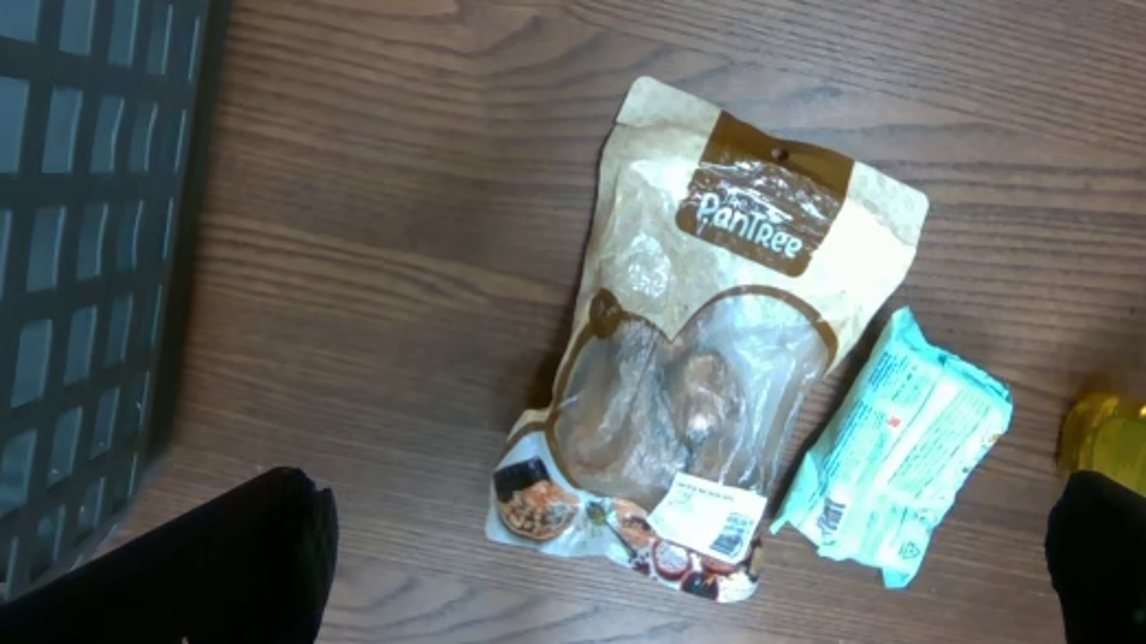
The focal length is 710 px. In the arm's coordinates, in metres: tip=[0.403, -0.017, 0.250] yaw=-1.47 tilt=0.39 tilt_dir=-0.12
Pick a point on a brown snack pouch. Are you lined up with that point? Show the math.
Brown snack pouch: at (754, 233)
Where the gripper would land: (621, 295)
Offset right in the picture: about 0.064 m
Offset up in the picture: about 0.028 m
Picture right, in the arm's axes = (cos(yaw), sin(yaw)) = (cos(-1.47), sin(-1.47)) = (0.101, -0.995)
Picture up, in the arm's axes = (-sin(yaw), cos(yaw)) = (0.995, 0.101)
Move = offset right * picture right + offset up * picture up = 0.064 * (0.101, -0.995) + 0.028 * (0.995, 0.101) = (0.034, -0.061) m
New position = tip + move = (0.403, -0.017) + (0.034, -0.061) = (0.437, -0.078) m
Length of the move = sqrt(0.034^2 + (-0.061)^2) = 0.070 m
Lined up (within 0.02 m)? 0.070 >= 0.02, so no
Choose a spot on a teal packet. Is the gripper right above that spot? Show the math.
Teal packet: at (914, 430)
Where the gripper would land: (621, 295)
Offset right in the picture: about 0.140 m
Offset up in the picture: about -0.065 m
Picture right, in the arm's axes = (cos(yaw), sin(yaw)) = (cos(-1.47), sin(-1.47)) = (0.101, -0.995)
Picture up, in the arm's axes = (-sin(yaw), cos(yaw)) = (0.995, 0.101)
Move = offset right * picture right + offset up * picture up = 0.140 * (0.101, -0.995) + (-0.065) * (0.995, 0.101) = (-0.051, -0.146) m
New position = tip + move = (0.403, -0.017) + (-0.051, -0.146) = (0.352, -0.163) m
Length of the move = sqrt((-0.051)^2 + (-0.146)^2) = 0.155 m
Lined up (within 0.02 m)? 0.155 >= 0.02, so no
